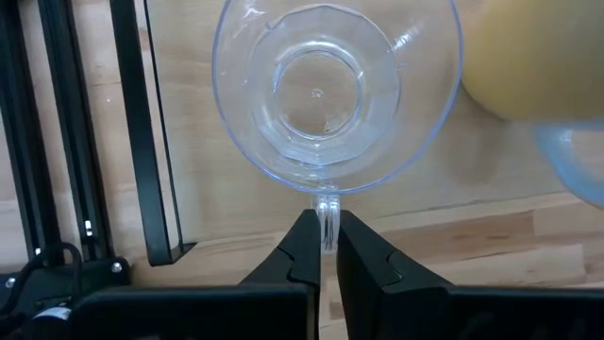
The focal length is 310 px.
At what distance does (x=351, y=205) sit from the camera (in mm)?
185

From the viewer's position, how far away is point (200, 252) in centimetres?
33.5

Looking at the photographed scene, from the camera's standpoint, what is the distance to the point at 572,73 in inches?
3.87

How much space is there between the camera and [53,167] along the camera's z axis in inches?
13.11

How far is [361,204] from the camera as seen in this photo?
18.5 centimetres

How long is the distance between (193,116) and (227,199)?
0.054 metres

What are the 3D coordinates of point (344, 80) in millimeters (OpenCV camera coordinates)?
(24, -54, 180)

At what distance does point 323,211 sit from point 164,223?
0.296 ft

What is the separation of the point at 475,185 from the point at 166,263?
178 mm

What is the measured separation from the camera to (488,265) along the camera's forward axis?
332 mm

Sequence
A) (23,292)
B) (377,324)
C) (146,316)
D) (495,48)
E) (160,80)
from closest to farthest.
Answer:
(146,316) → (377,324) → (495,48) → (160,80) → (23,292)

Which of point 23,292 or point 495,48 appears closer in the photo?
point 495,48

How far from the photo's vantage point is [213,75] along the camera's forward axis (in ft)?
0.580

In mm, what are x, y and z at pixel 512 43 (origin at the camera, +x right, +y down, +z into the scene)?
(84, -52, 122)

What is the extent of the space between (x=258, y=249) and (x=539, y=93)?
28.3 centimetres

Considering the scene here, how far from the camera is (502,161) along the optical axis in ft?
0.590

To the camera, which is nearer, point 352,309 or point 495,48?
point 352,309

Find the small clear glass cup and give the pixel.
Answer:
[321,90]
